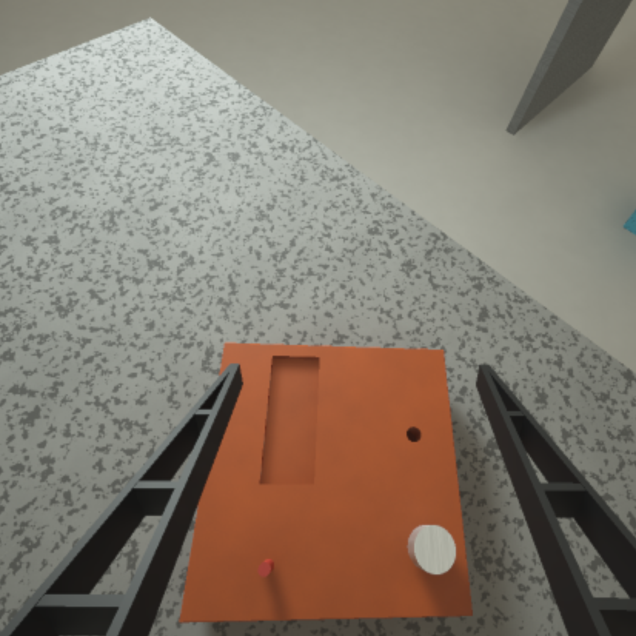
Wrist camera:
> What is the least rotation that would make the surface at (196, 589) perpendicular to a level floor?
Around 90°
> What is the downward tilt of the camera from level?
Around 63°
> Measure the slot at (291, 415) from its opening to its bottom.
Around 0.2 in
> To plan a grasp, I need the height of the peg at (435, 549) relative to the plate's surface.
Around 0.7 in
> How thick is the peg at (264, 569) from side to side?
Around 0.3 in
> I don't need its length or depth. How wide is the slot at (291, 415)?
Around 1.4 in
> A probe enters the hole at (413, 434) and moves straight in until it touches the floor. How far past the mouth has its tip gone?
Around 0.7 in
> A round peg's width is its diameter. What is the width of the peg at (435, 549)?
Around 1.0 in
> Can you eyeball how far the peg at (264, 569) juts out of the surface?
Around 0.9 in
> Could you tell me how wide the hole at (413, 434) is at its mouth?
Around 0.4 in
